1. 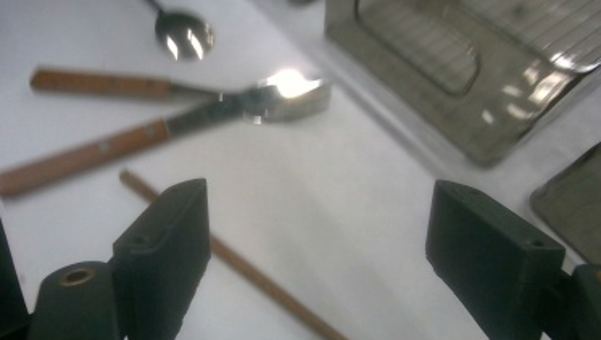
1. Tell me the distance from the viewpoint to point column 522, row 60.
I'd estimate 14.7 cm.
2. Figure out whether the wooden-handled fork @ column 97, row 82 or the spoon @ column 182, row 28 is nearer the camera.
The wooden-handled fork is the nearer one.
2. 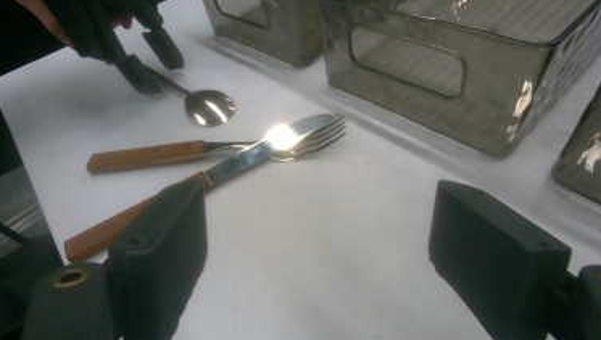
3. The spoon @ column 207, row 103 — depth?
Close to 30.4 cm.
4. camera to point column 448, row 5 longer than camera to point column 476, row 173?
yes
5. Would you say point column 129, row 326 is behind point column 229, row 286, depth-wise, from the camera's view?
no
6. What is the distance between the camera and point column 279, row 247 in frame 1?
Its depth is about 18.0 cm.
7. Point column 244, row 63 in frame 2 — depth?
That's 34.5 cm.
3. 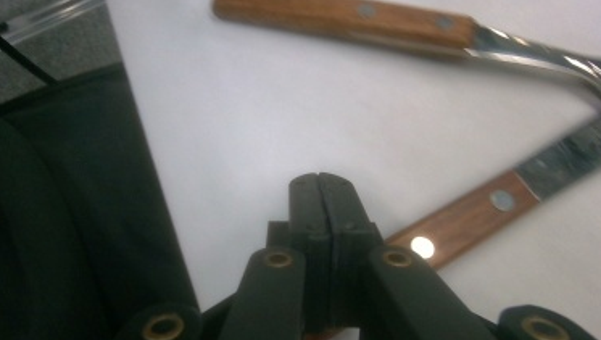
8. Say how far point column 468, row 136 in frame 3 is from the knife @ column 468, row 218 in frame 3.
My estimate is 2.9 cm.
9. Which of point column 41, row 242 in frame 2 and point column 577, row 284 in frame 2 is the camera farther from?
Point column 41, row 242 in frame 2 is the farther one.
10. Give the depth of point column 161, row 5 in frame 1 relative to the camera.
Roughly 27.8 cm from the viewpoint.
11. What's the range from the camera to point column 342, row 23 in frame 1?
23.3 cm from the camera.
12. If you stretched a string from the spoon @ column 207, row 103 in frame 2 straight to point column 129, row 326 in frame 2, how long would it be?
approx 25.7 cm
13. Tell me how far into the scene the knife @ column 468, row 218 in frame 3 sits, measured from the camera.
Roughly 10.9 cm.
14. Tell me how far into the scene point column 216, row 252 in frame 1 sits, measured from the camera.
Looks like 17.8 cm.
